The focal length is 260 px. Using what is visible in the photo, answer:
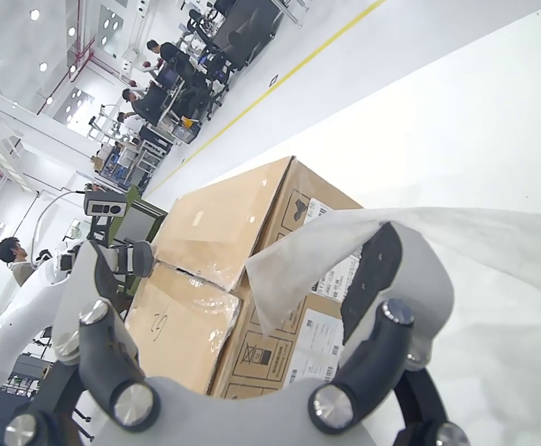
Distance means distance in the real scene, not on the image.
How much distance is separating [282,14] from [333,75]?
9.489ft

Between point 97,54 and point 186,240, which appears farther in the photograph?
point 97,54

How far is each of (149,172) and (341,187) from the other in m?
5.926

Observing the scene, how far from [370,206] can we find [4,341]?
0.655 metres

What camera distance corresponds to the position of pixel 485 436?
7.02 inches

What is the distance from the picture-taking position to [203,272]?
25.6 cm

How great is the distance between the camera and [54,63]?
4.705 m

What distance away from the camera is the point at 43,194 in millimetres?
5107

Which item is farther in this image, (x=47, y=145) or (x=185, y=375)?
(x=47, y=145)

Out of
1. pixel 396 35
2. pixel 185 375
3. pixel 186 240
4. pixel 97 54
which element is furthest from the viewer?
pixel 97 54

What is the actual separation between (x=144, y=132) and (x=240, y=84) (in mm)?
2192

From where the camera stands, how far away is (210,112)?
463.8 cm

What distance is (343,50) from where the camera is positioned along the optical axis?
6.541 ft

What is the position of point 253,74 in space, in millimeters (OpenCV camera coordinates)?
(-259, -2120, 3712)

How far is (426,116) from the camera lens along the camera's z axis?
0.324 meters

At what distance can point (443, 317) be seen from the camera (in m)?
0.076

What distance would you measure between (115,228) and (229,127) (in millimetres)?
2326

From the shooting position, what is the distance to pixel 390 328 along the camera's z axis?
0.069 meters

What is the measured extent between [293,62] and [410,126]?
9.305 ft

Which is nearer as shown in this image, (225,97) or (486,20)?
(486,20)

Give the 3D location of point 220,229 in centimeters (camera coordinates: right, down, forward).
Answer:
(-5.3, 0.7, 26.4)

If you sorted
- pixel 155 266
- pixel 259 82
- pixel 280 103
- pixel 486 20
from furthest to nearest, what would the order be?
1. pixel 259 82
2. pixel 280 103
3. pixel 486 20
4. pixel 155 266

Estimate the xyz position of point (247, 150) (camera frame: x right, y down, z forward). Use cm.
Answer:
(-25.8, -73.4, 264.9)
